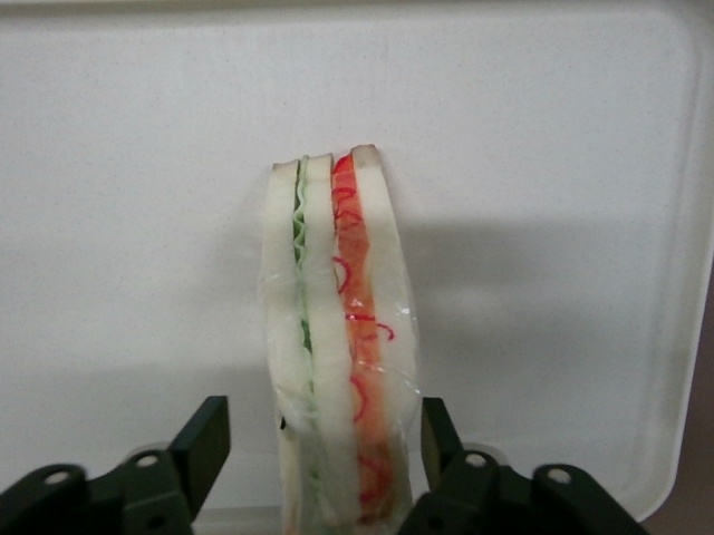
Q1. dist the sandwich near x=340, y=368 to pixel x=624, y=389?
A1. 7 in

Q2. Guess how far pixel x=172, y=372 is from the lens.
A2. 8 in

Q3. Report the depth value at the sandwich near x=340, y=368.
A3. 5 in

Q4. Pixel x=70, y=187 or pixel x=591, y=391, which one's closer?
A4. Pixel x=70, y=187

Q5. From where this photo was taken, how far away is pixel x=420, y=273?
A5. 8 in

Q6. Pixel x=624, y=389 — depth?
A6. 9 in

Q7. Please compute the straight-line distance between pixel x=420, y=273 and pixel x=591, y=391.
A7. 4 in

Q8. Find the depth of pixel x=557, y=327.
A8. 8 in

